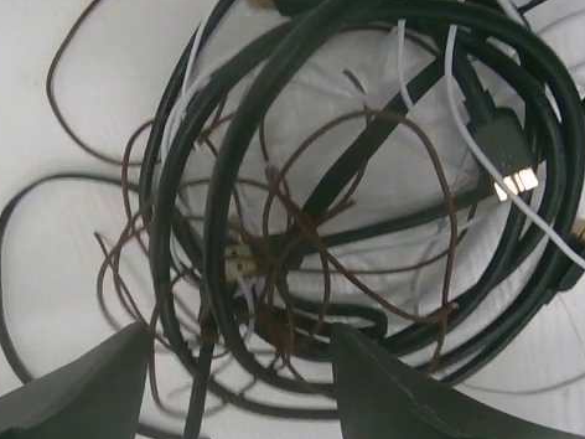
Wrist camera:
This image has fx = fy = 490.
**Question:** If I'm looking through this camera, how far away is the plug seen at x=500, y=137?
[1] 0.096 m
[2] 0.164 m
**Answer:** [2] 0.164 m

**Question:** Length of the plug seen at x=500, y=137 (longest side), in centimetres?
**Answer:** 2.8 cm

